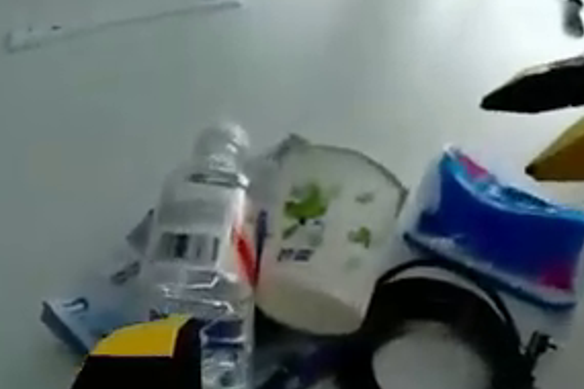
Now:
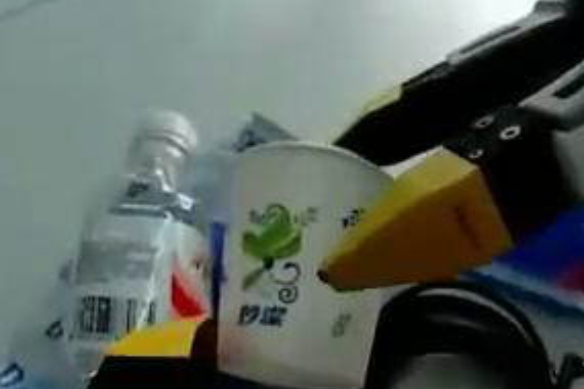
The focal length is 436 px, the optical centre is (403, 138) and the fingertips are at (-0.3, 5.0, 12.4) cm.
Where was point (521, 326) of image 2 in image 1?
[497, 307]
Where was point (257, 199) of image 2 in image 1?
[298, 179]
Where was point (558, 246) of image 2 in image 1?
[532, 247]
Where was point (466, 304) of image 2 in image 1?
[449, 286]
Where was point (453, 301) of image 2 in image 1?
[438, 283]
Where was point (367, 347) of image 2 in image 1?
[364, 308]
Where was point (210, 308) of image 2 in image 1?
[255, 254]
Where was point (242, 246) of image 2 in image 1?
[284, 211]
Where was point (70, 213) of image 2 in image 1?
[136, 195]
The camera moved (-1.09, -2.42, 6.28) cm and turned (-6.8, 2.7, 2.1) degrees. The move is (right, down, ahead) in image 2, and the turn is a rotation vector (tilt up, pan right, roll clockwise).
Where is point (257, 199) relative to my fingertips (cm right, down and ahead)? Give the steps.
Match in image 1: (298, 179)
Lens distortion: small
Corrected for the turn = (298, 179) rotated by (6.8, -2.7, -2.1) degrees = (277, 132)
Disparity in y = 132 - 199 = -67 px
Pixels from centre = 132 - 138 = -6 px
Depth = (focal length * move down - pixels from centre * move ahead) / disparity = (436 * (-2.42) - (-6) * 6.28) / (-67) = (-1055.12 - (-37.68)) / (-67) = -1017.44 / (-67) = 15.2 cm
Right of the camera ≈ -5.4 cm
Down from the camera ≈ 2.2 cm
From the fingertips = (right, down, depth) - fingertips = (-5.4, 2.2, 15.2) - (-0.3, 5.0, 12.4) = (-5.1, -2.8, 2.8) cm
Between the fingers? no
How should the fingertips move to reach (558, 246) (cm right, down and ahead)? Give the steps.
Match in image 1: (532, 247)
Lens distortion: significant, but it mostly cancels in the depth
Corrected for the turn = (532, 247) rotated by (6.8, -2.7, -2.1) degrees = (510, 188)
Disparity in y = 188 - 246 = -58 px
Pixels from centre = 188 - 138 = 50 px
Depth = (focal length * move down - pixels from centre * move ahead) / disparity = (436 * (-2.42) - 50 * 6.28) / (-58) = (-1055.12 - 314) / (-58) = -1369.12 / (-58) = 23.6 cm
Right of the camera ≈ 9.0 cm
Down from the camera ≈ 6.3 cm
From the fingertips = (right, down, depth) - fingertips = (9.0, 6.3, 23.6) - (-0.3, 5.0, 12.4) = (9.3, 1.3, 11.2) cm
Between the fingers? no
